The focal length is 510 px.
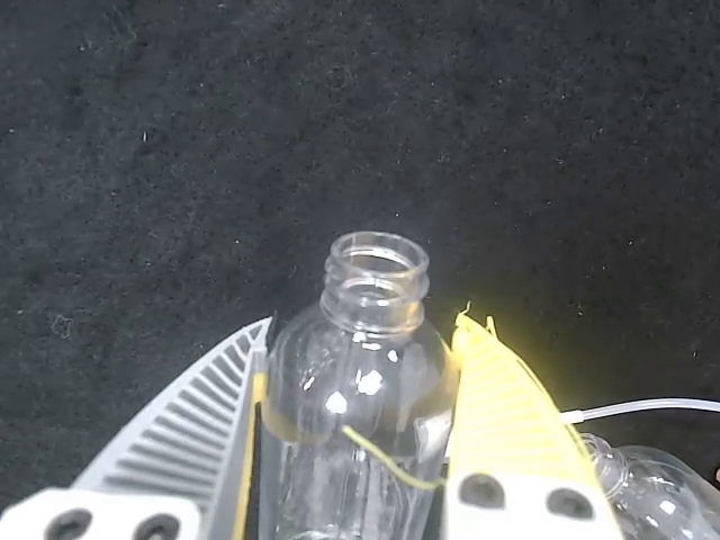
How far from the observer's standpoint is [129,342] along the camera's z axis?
7.15 inches

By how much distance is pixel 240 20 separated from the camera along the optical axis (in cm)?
17.3

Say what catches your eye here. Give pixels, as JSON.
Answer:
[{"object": "clear bottle", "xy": [367, 339]}]

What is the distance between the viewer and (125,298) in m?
0.180

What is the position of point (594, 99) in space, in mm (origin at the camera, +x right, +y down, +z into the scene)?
(87, -58, 181)

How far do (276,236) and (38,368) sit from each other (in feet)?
0.314

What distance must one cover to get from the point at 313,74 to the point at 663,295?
0.150 m

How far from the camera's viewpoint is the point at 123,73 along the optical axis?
6.81 inches

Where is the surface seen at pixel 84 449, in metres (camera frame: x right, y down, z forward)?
(-0.094, 0.067, 0.185)

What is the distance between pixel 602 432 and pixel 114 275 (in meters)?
0.187

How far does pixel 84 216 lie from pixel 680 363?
0.729 ft

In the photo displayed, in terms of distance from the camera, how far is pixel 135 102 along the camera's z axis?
0.571ft

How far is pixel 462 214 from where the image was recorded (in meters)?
0.183

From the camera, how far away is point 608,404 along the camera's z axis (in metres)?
0.192

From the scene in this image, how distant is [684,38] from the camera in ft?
0.592
